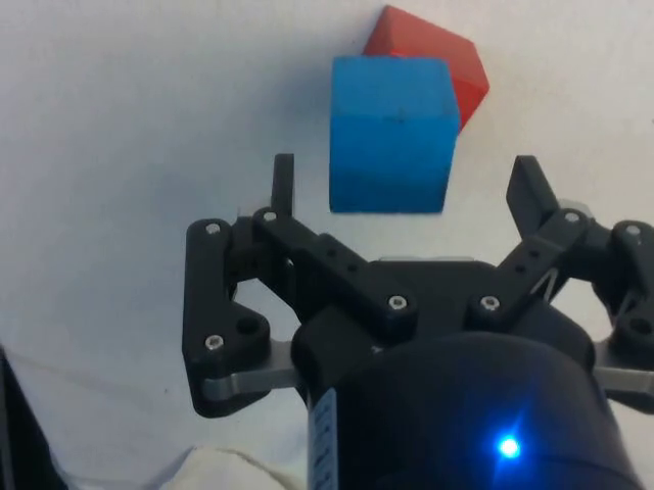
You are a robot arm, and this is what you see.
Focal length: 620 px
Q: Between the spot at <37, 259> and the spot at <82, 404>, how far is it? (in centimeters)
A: ~17.4 centimeters.
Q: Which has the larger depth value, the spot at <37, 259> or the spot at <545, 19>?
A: The spot at <37, 259>.
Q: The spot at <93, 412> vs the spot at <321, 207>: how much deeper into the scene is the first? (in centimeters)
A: ~15.9 centimeters.
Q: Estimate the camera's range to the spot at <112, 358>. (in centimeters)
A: ~49.8 centimeters.
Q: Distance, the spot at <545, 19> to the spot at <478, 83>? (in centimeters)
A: ~6.3 centimeters.
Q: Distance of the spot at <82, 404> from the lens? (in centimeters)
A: ~54.2 centimeters.
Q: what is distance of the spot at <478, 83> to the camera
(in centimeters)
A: ~28.1 centimeters.
